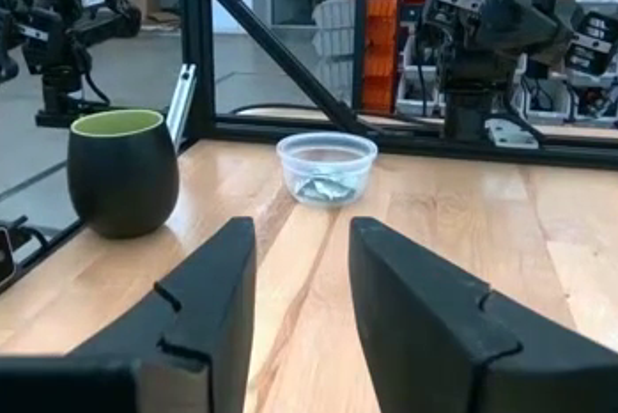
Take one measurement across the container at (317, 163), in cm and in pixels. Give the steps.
Actual size ≈ 8.7 cm
Opposite edges: (284, 170), (369, 170)
Size in pixels = 369 - 284 = 85 px
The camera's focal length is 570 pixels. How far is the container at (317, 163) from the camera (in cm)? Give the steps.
Distance = focal length · actual size / size in pixels = 570 · 8.7 / 85 = 58.3 cm
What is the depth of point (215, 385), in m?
0.060
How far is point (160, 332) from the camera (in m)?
0.063
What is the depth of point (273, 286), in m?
0.450
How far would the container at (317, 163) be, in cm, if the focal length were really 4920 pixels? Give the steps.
Distance = focal length · actual size / size in pixels = 4920 · 8.7 / 85 = 503.6 cm
